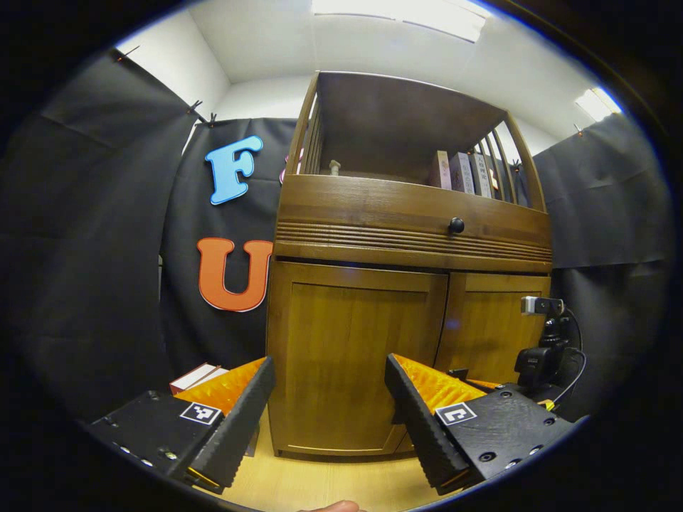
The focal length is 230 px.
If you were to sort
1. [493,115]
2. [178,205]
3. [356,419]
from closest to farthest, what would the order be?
[356,419] < [493,115] < [178,205]

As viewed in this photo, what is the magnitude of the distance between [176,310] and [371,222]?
801 mm

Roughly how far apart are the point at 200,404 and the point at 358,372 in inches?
11.33

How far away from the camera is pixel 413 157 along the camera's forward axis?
770mm

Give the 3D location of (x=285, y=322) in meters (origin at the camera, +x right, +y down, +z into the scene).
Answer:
(-0.079, 0.107, 0.304)

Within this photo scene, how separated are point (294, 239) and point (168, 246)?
67.3cm

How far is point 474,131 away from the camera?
1.876ft

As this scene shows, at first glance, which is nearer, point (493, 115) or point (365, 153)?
point (493, 115)

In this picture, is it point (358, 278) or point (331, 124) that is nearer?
point (358, 278)

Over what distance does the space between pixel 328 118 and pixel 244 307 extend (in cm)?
78.0

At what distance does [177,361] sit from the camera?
2.124 feet

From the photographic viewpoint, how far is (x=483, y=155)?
1.935 feet

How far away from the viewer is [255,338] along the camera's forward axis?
2.349 feet

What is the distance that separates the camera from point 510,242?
327 millimetres

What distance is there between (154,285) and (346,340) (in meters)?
0.719

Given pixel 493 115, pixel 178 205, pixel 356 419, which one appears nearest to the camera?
pixel 356 419

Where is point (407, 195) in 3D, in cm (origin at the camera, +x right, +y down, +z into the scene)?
(10.2, -10.6, 33.2)

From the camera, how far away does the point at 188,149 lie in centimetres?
72.5

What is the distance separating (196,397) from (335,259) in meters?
0.259

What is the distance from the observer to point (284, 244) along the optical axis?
310 millimetres

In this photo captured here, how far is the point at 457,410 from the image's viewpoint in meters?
0.063

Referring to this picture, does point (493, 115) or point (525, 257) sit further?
point (493, 115)

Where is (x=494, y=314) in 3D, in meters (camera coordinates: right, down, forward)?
(0.266, 0.114, 0.318)
